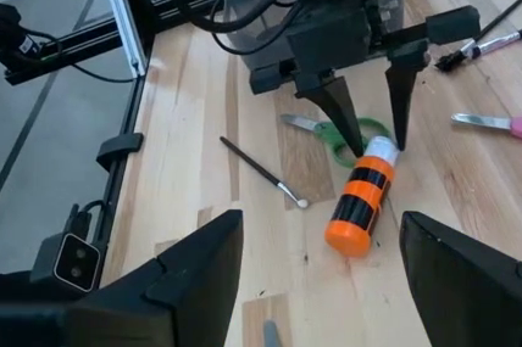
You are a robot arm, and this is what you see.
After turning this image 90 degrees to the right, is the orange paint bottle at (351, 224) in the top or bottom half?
bottom

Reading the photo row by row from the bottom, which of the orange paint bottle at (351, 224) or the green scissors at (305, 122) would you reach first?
the orange paint bottle

